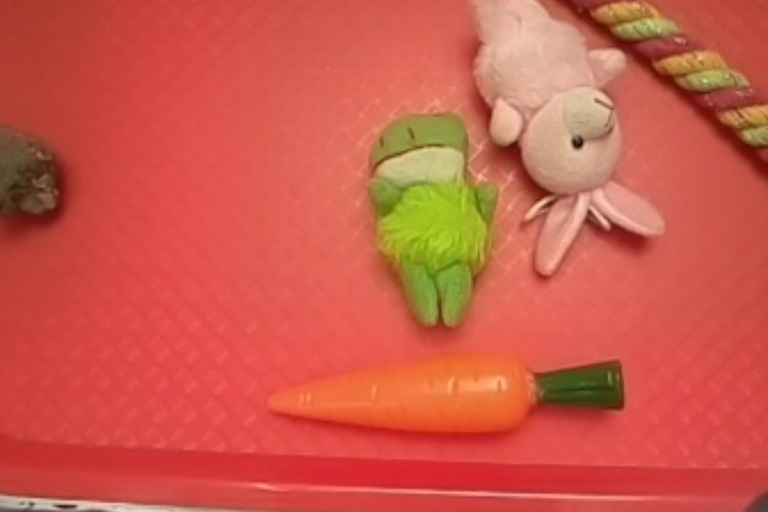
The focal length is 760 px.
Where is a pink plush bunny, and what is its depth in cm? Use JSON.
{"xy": [561, 120], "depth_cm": 26.9}
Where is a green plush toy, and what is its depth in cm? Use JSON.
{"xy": [430, 216], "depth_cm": 26.5}
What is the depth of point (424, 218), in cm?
26.6
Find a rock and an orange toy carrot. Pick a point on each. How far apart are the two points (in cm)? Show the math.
Rock: at (17, 174), depth ~ 28.3 cm
Orange toy carrot: at (444, 396), depth ~ 26.6 cm
Gap across the image ~ 18.2 cm
Depth gap = 28.3 - 26.6 = 1.7 cm
Total distance = sqrt(gap across the image**2 + depth gap**2) = sqrt(18.2**2 + 1.7**2) = 18.3 cm
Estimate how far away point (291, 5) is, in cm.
30.5
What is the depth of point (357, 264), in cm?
29.3
